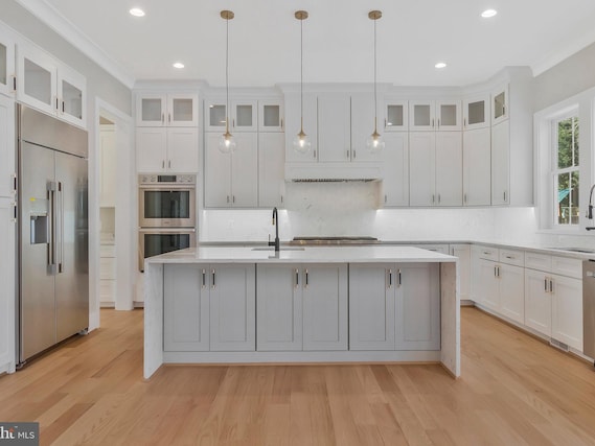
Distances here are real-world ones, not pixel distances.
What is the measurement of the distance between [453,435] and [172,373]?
2.01 m

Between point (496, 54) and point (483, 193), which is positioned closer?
point (496, 54)

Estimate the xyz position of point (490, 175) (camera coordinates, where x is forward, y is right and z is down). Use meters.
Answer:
(4.96, 2.53, -0.61)

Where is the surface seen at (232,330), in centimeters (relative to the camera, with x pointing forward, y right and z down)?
(307, -52, 87)

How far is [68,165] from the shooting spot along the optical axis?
360 cm

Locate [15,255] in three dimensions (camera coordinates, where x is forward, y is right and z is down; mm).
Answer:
(2957, -2174, 250)

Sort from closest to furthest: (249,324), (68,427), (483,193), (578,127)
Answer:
(68,427), (249,324), (578,127), (483,193)

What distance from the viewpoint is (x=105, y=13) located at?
3347mm

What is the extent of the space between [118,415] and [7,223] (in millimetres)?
1701

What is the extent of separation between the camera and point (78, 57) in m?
3.88

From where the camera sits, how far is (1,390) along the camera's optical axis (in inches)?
104

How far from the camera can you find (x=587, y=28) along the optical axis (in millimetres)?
3585

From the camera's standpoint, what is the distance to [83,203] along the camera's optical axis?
3.87m

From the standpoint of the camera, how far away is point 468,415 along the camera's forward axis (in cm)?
226

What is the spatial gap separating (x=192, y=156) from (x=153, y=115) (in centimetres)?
77

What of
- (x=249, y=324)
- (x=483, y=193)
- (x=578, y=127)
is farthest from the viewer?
(x=483, y=193)

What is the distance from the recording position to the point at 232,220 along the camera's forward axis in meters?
5.61

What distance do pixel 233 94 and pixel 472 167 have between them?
11.2 ft

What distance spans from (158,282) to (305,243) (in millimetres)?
2446

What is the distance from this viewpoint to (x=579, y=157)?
3.87 metres

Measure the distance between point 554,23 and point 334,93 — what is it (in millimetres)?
2463

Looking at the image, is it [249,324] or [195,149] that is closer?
[249,324]

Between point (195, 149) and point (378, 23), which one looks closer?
point (378, 23)
